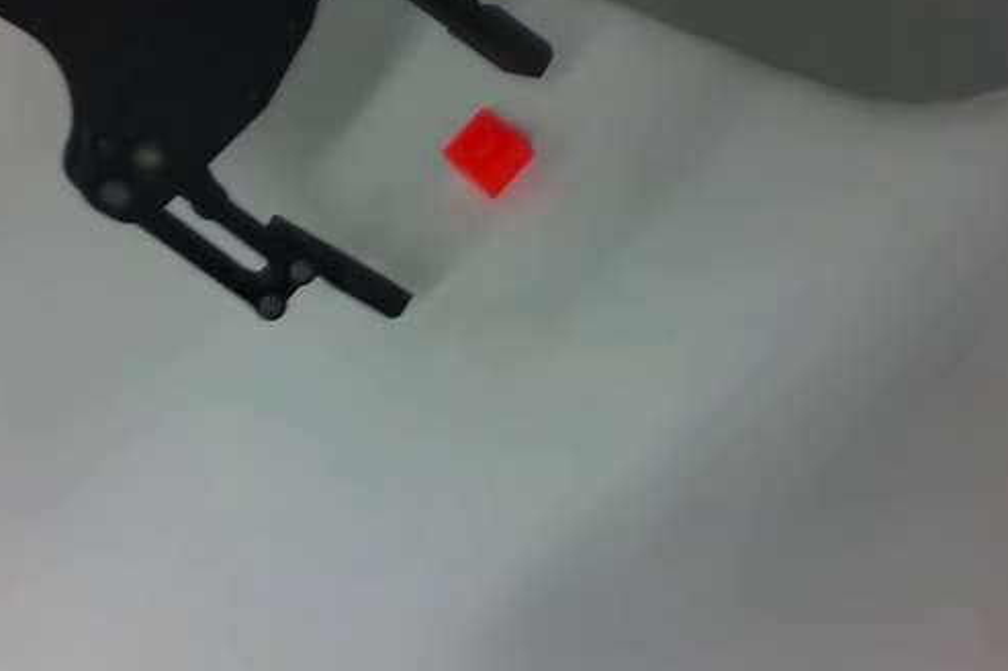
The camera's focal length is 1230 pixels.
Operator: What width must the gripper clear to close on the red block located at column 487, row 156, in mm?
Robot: 18
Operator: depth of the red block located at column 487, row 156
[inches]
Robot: 12.1
